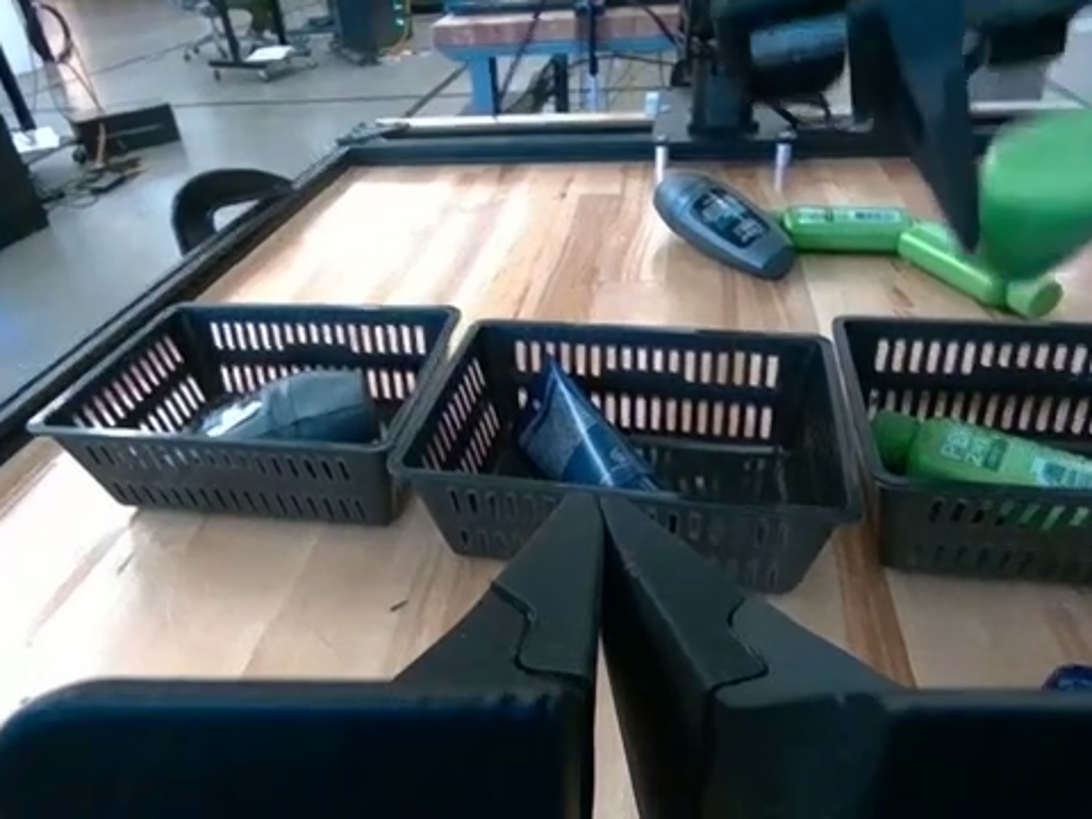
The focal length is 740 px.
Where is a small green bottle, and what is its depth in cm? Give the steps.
Pixel: (829, 228)
Opposite edges: (786, 230), (902, 230)
Apparent size = 902 - 786 = 116 px
Real size: about 7.3 cm
Depth = focal length * real size / apparent size = 740 * 7.3 / 116 = 46.6 cm
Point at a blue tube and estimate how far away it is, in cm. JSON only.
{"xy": [576, 447], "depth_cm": 30.4}
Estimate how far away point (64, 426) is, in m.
0.312
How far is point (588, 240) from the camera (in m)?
0.559
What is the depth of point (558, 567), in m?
0.082
